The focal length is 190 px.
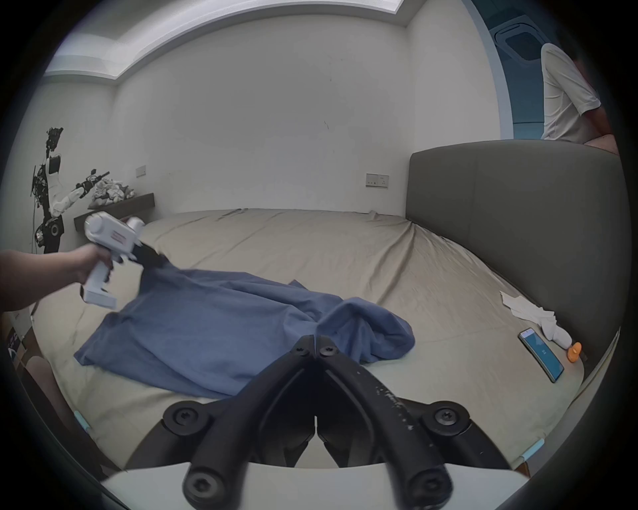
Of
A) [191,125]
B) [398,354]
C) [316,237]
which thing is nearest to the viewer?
[398,354]

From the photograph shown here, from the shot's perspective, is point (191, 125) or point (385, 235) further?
point (191, 125)

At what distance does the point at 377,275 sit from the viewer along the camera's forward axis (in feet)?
1.629

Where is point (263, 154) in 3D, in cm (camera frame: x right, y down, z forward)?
(-40.4, -72.9, 120.5)

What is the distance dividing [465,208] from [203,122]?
1.830 m

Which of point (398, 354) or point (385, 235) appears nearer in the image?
point (398, 354)

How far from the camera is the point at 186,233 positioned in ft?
2.685

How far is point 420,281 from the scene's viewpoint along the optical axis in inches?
18.33

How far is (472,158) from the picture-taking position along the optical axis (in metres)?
0.562

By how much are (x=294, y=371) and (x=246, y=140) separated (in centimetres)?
150.1

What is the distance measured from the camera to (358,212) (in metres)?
1.382

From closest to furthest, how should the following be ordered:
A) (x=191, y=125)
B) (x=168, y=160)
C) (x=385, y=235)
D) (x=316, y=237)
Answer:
(x=316, y=237) → (x=385, y=235) → (x=191, y=125) → (x=168, y=160)

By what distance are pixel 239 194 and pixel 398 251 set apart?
1.205m

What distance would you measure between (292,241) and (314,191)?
0.720 m

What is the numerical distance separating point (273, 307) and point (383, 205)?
4.234ft

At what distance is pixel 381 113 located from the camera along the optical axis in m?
1.073

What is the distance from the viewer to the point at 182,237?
74.9cm

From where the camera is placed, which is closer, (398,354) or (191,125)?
(398,354)

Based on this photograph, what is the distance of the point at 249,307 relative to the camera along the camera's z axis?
296 mm

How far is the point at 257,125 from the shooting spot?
1114mm

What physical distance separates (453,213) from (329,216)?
2.380 ft

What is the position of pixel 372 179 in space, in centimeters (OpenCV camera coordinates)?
(39.5, -55.7, 128.2)

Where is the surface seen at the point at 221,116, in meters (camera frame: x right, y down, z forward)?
(-0.751, -1.067, 1.059)
